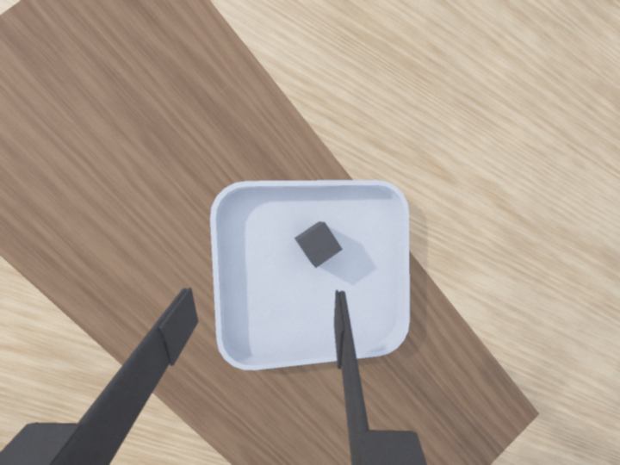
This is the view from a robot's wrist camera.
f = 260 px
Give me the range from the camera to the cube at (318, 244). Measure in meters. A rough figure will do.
0.20 meters
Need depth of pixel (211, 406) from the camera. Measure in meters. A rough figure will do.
0.22 meters
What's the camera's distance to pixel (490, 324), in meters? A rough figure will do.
0.26 meters
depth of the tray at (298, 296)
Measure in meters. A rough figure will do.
0.22 meters
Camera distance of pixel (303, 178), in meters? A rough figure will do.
0.22 meters
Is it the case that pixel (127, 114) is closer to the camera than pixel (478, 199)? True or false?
true
